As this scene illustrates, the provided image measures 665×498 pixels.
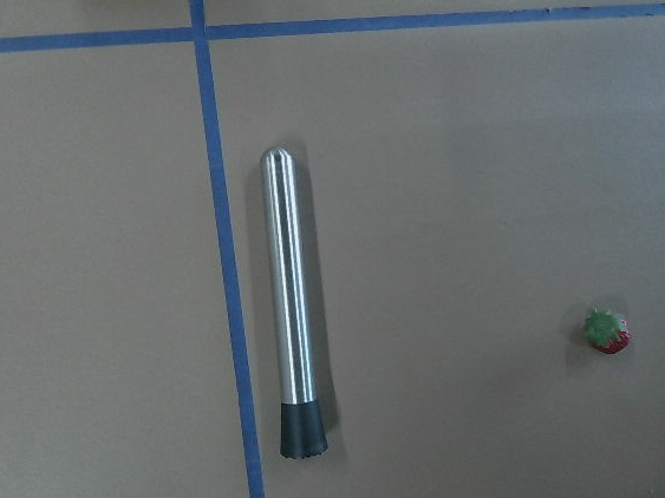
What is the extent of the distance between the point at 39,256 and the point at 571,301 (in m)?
0.382

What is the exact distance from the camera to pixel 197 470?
1.234 feet

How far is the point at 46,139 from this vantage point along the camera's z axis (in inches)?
14.48

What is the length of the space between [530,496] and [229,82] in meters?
0.377

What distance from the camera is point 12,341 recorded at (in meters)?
0.361

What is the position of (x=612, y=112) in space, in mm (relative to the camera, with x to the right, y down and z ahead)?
(221, -108, 429)

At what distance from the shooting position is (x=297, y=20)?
0.394m

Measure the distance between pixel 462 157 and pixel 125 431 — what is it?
30.5 cm

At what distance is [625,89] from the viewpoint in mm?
431

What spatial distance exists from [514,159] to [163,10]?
27.5 centimetres

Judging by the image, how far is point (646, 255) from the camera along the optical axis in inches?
16.93

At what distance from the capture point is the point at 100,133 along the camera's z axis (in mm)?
373

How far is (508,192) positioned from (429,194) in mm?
63

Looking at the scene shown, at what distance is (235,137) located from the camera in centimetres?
38.6

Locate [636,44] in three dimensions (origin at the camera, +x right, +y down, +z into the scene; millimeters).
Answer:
(243, -164, 434)

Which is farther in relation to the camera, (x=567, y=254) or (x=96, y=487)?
(x=567, y=254)

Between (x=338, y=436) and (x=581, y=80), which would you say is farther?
(x=581, y=80)

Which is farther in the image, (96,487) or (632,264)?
(632,264)

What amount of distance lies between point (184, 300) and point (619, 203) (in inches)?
13.32

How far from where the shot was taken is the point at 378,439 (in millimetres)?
395

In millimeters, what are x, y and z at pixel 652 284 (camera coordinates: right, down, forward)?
(254, 29, 430)
